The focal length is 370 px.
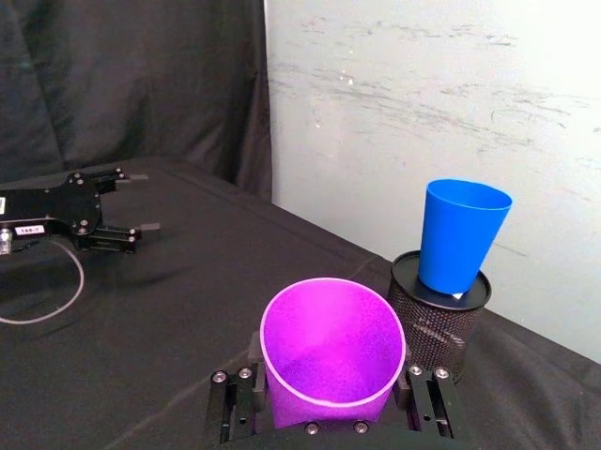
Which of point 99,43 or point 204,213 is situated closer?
point 204,213

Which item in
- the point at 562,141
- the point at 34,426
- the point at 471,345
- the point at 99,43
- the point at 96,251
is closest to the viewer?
the point at 34,426

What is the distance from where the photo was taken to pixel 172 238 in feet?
1.759

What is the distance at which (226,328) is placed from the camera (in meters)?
0.387

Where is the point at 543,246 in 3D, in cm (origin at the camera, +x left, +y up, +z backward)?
(-40.9, -3.4, -61.6)

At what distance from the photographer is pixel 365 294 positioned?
0.514 ft

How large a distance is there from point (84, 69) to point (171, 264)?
0.466 meters

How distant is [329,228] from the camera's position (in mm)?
980

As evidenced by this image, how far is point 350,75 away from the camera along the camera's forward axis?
78.7 centimetres

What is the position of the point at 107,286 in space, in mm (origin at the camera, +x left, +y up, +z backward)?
(226, -71, -432)

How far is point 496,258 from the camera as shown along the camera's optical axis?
68.1 centimetres

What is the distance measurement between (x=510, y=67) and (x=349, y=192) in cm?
41.6

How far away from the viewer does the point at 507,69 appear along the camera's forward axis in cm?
57.6

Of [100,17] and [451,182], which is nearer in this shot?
[451,182]

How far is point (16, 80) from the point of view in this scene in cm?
62.5

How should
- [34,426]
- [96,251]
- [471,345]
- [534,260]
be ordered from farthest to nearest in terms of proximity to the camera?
[534,260], [96,251], [471,345], [34,426]

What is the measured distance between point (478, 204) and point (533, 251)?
0.411m

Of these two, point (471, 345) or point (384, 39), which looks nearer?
point (471, 345)

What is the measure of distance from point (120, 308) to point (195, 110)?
56.8 centimetres

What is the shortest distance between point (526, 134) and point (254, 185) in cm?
65.9

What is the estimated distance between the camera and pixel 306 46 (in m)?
0.850

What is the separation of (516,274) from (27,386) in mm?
718

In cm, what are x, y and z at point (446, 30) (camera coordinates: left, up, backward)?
(-25.0, 33.3, -62.4)
